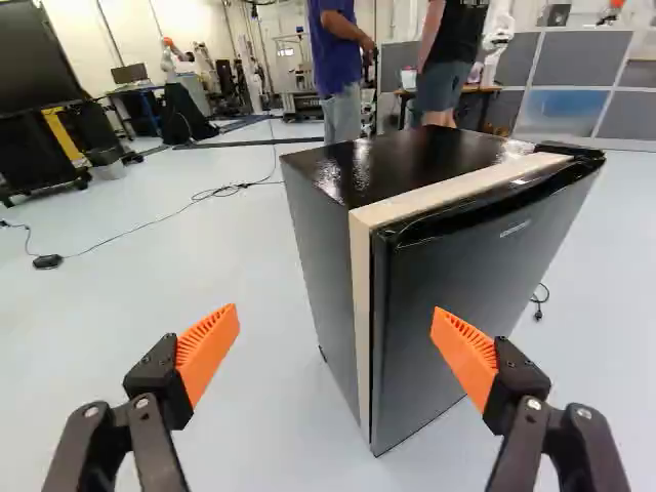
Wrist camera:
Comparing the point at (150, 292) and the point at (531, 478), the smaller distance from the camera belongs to the point at (531, 478).
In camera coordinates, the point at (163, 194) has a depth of 260 centimeters.
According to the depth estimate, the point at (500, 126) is 298 centimeters from the camera.
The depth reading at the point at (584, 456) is 8 centimeters.
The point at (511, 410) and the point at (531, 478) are 3 centimeters apart.
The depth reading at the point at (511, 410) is 10 centimeters.
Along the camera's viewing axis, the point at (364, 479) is 66 centimeters out.
